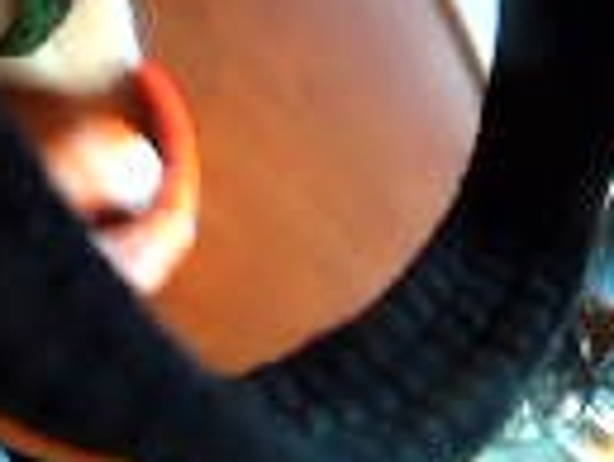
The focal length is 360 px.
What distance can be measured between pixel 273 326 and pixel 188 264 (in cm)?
11.2

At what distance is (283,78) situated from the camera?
0.829 feet

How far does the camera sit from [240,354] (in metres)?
0.341

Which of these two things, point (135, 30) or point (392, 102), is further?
point (392, 102)

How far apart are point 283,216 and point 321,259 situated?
2.54 inches

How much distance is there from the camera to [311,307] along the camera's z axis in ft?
1.183

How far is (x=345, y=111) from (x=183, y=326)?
0.230m

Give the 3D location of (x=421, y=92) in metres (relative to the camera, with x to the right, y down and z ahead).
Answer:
(0.109, -0.128, 0.315)

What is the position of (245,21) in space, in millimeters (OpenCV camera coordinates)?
(-42, -145, 221)

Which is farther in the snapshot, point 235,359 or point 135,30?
point 235,359

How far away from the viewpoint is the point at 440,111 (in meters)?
0.335

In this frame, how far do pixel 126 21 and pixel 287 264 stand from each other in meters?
0.235

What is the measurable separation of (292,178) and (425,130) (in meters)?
0.148

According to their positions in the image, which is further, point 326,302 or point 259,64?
point 326,302

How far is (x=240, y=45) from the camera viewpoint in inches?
8.95

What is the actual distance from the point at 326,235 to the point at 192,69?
186 millimetres

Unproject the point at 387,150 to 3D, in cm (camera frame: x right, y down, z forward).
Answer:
(7.6, -7.5, 32.7)

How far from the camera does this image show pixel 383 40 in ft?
0.899

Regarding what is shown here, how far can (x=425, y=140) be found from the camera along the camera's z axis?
13.51 inches

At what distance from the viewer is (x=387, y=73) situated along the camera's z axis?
291 mm

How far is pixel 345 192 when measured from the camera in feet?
1.058
